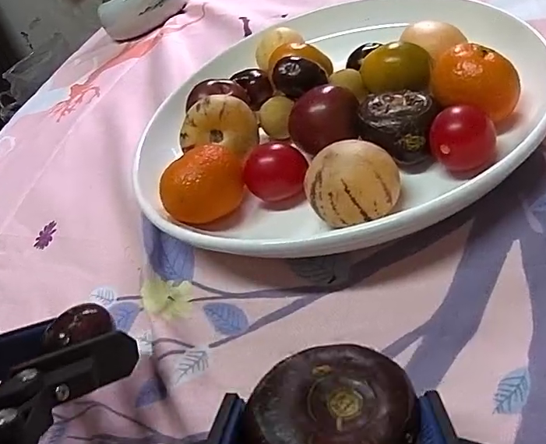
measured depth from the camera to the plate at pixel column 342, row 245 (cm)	19.3
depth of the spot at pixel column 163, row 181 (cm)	24.5
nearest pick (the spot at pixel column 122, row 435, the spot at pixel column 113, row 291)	spot at pixel column 122, row 435
